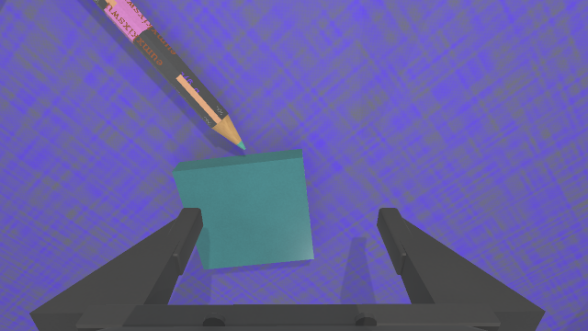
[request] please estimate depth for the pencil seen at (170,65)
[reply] 4.3 in
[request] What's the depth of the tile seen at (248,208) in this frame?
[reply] 5.4 in
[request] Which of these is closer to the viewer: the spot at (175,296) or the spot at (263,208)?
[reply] The spot at (263,208)
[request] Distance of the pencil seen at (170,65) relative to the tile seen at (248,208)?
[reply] 2.7 in
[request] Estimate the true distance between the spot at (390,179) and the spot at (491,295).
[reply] 2.8 in
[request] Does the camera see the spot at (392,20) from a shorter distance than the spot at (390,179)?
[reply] Yep
